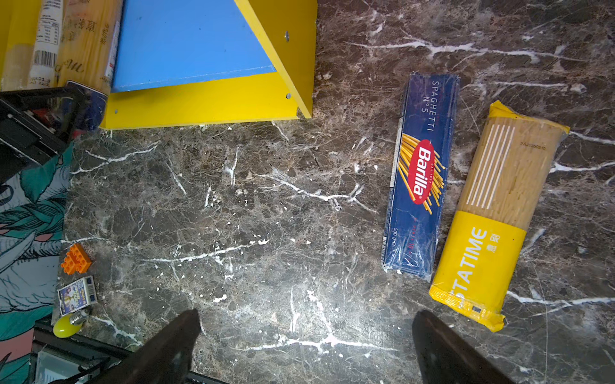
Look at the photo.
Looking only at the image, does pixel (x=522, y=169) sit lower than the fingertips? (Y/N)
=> N.
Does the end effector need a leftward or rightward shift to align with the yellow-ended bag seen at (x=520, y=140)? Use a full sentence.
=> To grasp the yellow-ended bag, the jaws have to slide right.
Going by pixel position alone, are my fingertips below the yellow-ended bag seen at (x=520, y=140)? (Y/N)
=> Y.
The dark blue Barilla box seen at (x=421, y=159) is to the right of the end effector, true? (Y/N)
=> Y.
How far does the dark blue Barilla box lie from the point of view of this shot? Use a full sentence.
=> The camera depth at the dark blue Barilla box is 0.294m.
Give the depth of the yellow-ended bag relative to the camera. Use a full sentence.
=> The distance from the camera to the yellow-ended bag is 0.281m.
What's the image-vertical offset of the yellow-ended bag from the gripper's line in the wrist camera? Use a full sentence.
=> Viewed through the wrist-mounted camera, the yellow-ended bag is displaced vertically from the gripper's boresight by 0.025m up.
